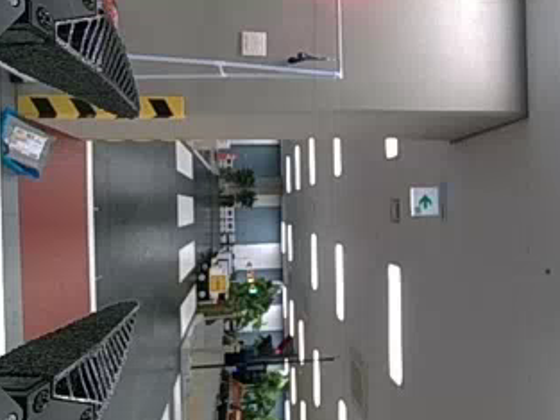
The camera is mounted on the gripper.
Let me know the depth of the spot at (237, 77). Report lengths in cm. 197.7cm
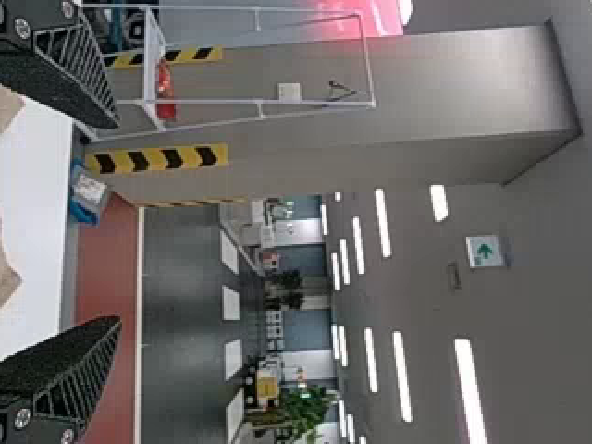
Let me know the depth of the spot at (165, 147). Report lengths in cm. 215.6cm
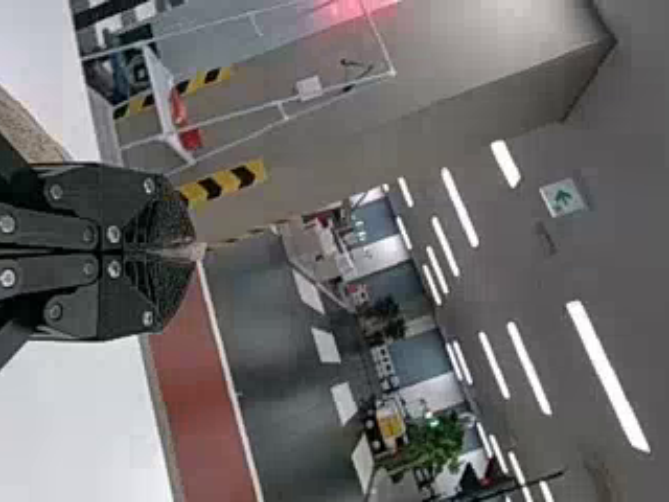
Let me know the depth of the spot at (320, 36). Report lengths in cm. 250.8cm
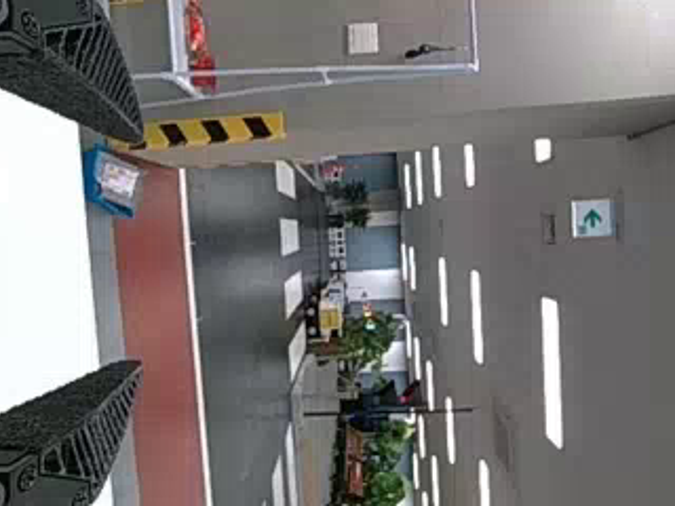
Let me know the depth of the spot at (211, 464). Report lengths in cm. 313.5cm
